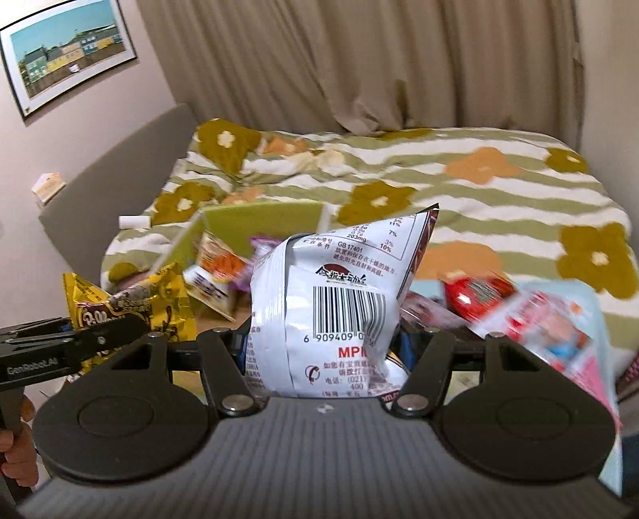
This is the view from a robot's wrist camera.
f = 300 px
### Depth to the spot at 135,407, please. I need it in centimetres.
approximately 4.7 cm

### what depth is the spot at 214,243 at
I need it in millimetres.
approximately 483 mm

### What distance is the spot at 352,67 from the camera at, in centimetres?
approximately 116.4 cm

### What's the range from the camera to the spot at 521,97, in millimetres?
approximately 1007 mm

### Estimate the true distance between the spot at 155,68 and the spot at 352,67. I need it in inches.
approximately 45.8 in

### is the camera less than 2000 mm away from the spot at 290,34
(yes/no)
yes

